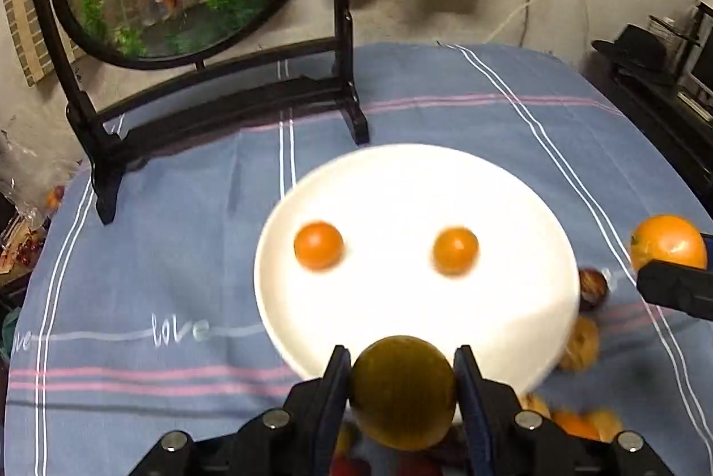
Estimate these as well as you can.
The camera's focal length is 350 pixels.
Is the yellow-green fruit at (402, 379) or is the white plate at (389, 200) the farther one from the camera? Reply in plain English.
Ranking the yellow-green fruit at (402, 379) and the white plate at (389, 200) by depth, the farther comes out as the white plate.
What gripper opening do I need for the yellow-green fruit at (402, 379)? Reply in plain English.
To fit around the yellow-green fruit at (402, 379), the fingers should spread 3.4 centimetres.
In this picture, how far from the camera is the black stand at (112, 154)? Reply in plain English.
Relative to the camera, the black stand at (112, 154) sits at a depth of 32.1 centimetres.
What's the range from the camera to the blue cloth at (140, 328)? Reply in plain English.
The scene depth at the blue cloth at (140, 328) is 24.2 centimetres.
